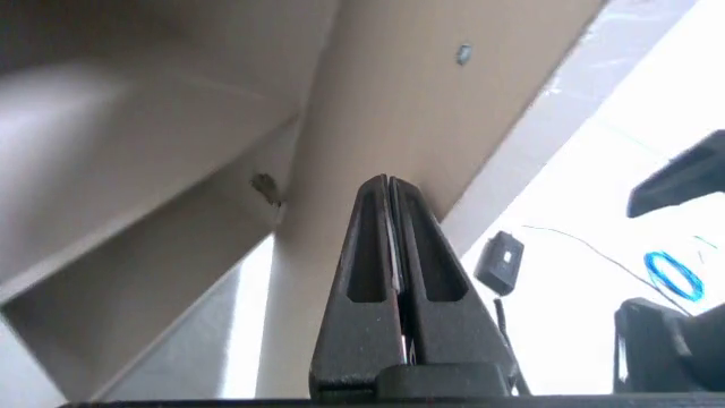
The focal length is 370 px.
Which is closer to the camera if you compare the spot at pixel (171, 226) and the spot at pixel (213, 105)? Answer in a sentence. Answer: Of the spot at pixel (171, 226) and the spot at pixel (213, 105), the lower depth value goes to the spot at pixel (213, 105).
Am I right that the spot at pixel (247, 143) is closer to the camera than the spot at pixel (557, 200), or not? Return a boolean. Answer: true
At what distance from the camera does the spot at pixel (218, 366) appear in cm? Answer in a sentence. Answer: The distance from the camera to the spot at pixel (218, 366) is 63.8 centimeters.
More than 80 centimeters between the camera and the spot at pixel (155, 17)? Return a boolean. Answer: false
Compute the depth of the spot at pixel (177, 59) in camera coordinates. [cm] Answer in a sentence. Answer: The depth of the spot at pixel (177, 59) is 51.0 centimeters.
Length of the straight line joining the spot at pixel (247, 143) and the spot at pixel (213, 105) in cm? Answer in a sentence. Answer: Measured point to point, the spot at pixel (247, 143) and the spot at pixel (213, 105) are 8.0 centimeters apart.
